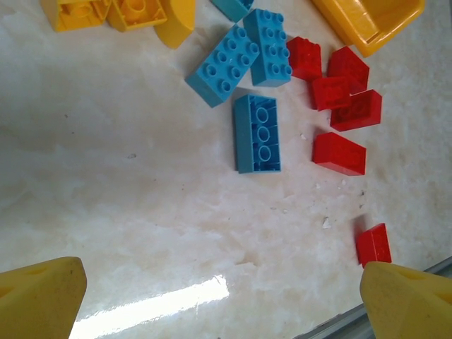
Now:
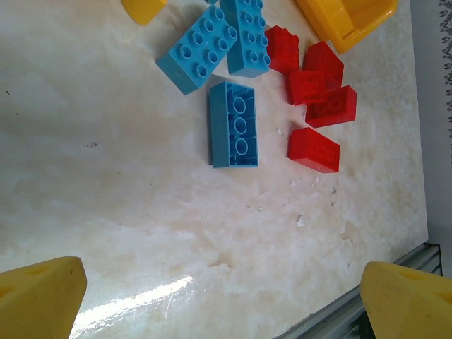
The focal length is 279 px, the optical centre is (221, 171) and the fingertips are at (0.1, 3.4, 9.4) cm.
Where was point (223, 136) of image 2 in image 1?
[247, 145]
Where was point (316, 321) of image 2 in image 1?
[346, 322]
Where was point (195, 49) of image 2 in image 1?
[220, 66]
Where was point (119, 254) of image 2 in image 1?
[156, 251]
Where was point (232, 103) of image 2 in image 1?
[254, 113]
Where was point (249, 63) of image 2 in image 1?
[271, 75]
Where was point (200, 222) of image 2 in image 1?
[228, 223]
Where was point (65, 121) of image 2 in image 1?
[110, 137]
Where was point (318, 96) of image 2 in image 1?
[341, 101]
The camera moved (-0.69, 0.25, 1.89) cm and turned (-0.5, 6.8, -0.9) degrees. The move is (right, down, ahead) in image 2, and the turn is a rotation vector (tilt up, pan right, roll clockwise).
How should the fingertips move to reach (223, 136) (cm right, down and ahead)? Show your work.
Same point in image 1: (247, 145)
Lens distortion: small
With the camera's turn undone = (247, 145) rotated by (0.5, -6.8, 0.9) degrees = (214, 143)
Disparity in x = 214 − 223 = -9 px, too small to triangulate
Depth by eye ≈ 20.7 cm
Right of the camera = (x − centre x) × depth / focal length = (223 − 221) × 20.7 / 279 = 0.1 cm
Down from the camera = (y − centre y) × depth / focal length = (136 − 171) × 20.7 / 279 = -2.6 cm
From the fingertips = (right, down, depth) − fingertips = (0.1, -2.6, 20.7) − (0.1, 3.4, 9.4) = (0.0, -6.0, 11.3) cm
Between the fingers? no
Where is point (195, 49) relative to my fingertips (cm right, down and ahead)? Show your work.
Same point in image 1: (220, 66)
Lens distortion: small, but the shift is too small to rely on once the turn is undone
Depth by eye ≈ 19.3 cm
Right of the camera ≈ -1.8 cm
Down from the camera ≈ -8.6 cm
From the fingertips = (right, down, depth) − fingertips = (-1.8, -8.6, 19.3) − (0.1, 3.4, 9.4) = (-1.9, -12.0, 9.9) cm
Between the fingers? no
